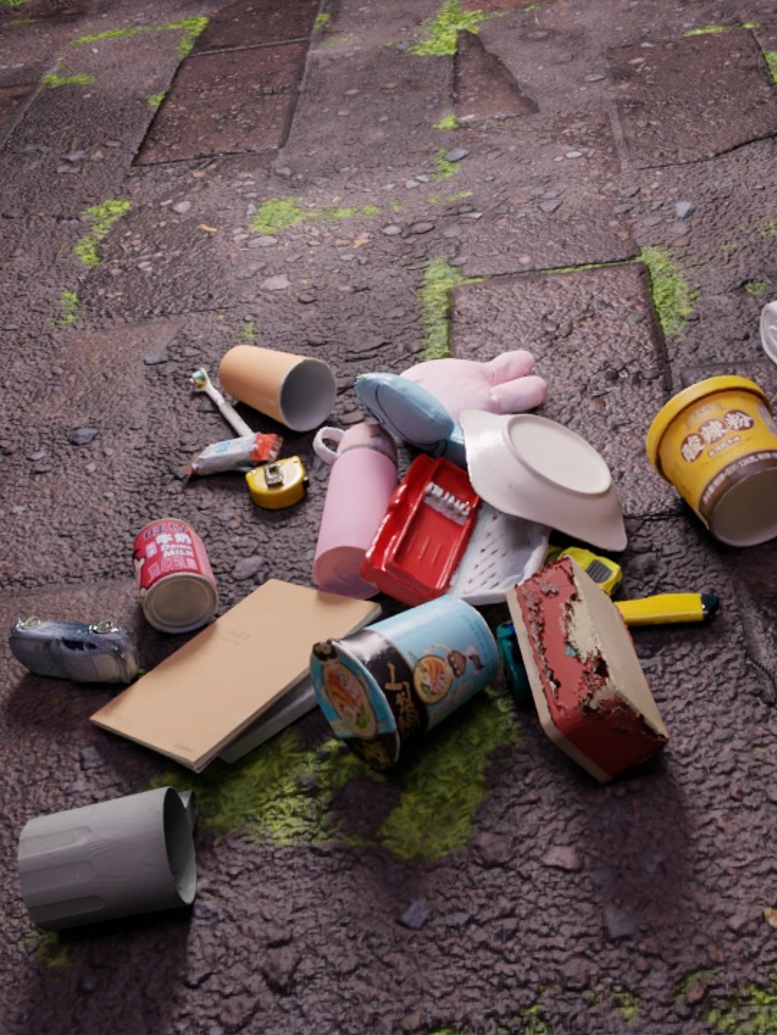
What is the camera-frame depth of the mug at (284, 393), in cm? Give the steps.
Edge pixels: (218, 376), (335, 399)
Physical size across the line of sight ≈ 12.7 cm
Apparent size = sqrt((335 - 218)^2 + (399 - 376)^2) = 119 px
Focal length ≈ 1320 px
Distance = focal length * physical size / apparent size = 1320 * 12.7 / 119 = 140.9 cm
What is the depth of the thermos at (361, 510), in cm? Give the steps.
Edge pixels: (361, 422), (359, 599)
Physical size across the line of sight ≈ 16.4 cm
Apparent size = sqrt((361 - 359)^2 + (599 - 422)^2) = 177 px
Distance = focal length * physical size / apparent size = 1320 * 16.4 / 177 = 122.3 cm
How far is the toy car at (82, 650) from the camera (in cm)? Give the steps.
Edge pixels: (8, 645), (137, 656)
Physical size across the line of sight ≈ 11.1 cm
Apparent size = sqrt((137 - 8)^2 + (656 - 645)^2) = 129 px
Distance = focal length * physical size / apparent size = 1320 * 11.1 / 129 = 113.6 cm
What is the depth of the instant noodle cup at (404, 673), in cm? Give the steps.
Edge pixels: (323, 715), (498, 649)
Physical size across the line of sight ≈ 14.6 cm
Apparent size = sqrt((498 - 323)^2 + (715 - 649)^2) = 187 px
Distance = focal length * physical size / apparent size = 1320 * 14.6 / 187 = 103.1 cm
